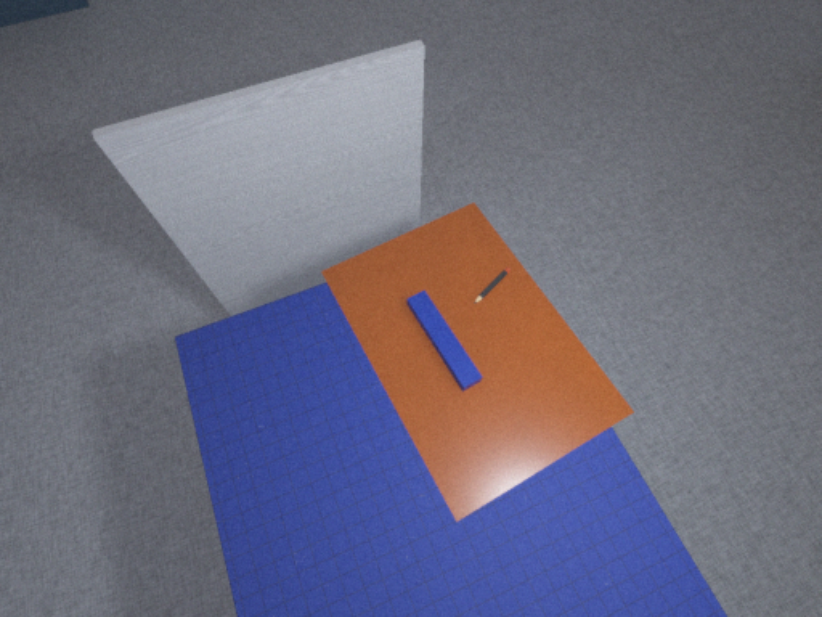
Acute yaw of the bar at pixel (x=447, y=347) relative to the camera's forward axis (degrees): 30 degrees
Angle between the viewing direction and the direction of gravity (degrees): 27 degrees
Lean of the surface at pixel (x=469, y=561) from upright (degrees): 90 degrees
